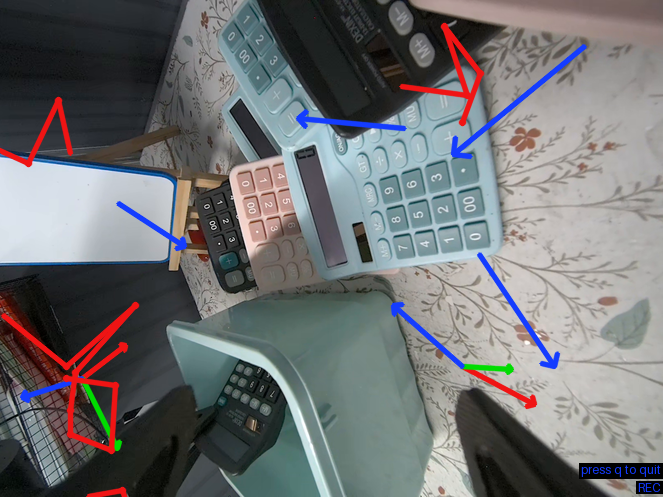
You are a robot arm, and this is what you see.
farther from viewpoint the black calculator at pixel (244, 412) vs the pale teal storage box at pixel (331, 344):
The black calculator.
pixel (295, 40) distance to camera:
16.5 cm.
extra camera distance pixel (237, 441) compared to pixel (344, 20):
15.2 cm.
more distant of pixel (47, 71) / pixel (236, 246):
Pixel (47, 71).
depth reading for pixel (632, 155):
14.9 cm.
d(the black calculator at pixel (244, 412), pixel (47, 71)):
55.2 cm.
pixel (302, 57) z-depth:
16.4 cm.
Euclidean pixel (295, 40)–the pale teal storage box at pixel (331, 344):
18.7 cm.
